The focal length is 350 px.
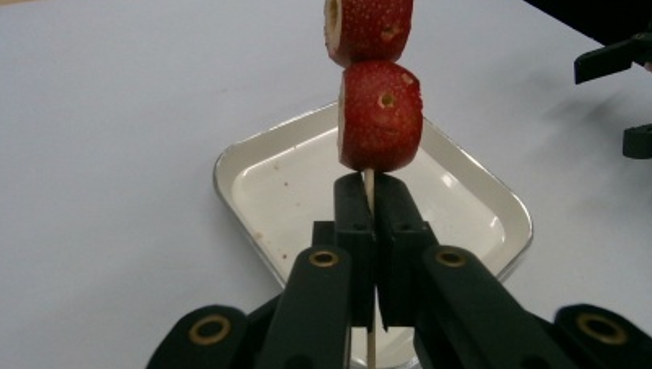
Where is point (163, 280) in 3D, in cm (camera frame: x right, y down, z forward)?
(-8.1, 4.8, 17.6)

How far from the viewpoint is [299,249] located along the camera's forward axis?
0.192 metres

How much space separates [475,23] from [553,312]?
0.325 metres

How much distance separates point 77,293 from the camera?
167mm

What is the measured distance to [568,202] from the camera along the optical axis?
0.246 m

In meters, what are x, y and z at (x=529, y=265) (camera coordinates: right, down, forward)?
(0.122, 0.049, 0.210)

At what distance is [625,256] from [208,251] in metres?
0.258

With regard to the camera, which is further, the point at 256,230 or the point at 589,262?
the point at 589,262

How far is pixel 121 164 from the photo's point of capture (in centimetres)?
21.4

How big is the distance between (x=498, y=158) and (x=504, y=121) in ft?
0.158

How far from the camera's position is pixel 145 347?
157 millimetres

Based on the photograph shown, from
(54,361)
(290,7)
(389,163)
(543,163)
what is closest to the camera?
(389,163)

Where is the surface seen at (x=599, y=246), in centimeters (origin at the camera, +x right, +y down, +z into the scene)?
(17.8, 4.0, 22.6)

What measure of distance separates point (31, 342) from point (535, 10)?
1.854 feet

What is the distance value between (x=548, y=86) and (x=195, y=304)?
1.165 ft

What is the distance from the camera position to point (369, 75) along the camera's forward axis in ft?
0.283

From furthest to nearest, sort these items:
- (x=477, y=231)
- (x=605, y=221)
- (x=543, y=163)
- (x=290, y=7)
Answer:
(x=290, y=7) → (x=543, y=163) → (x=605, y=221) → (x=477, y=231)

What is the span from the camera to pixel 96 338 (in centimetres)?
15.7

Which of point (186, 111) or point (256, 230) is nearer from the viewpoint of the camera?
point (256, 230)

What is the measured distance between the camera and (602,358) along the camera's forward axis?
1.85 inches

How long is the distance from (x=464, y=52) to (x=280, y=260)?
28.8cm

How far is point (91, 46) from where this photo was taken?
10.90 inches

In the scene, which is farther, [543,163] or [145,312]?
[543,163]
